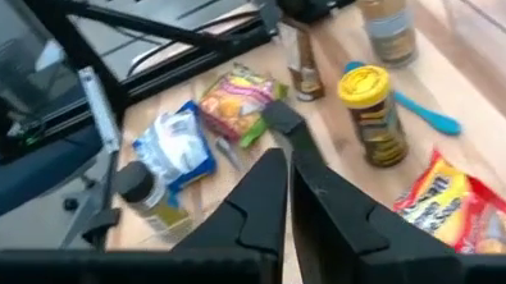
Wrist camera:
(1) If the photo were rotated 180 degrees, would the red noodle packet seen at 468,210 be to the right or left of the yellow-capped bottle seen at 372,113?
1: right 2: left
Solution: 2
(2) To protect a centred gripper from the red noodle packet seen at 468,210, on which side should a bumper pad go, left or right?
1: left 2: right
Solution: 2
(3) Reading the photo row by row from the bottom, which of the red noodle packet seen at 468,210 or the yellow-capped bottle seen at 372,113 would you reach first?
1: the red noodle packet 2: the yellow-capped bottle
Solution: 1
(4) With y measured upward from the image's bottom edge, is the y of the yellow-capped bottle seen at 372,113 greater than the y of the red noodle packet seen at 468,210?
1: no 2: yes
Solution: 2
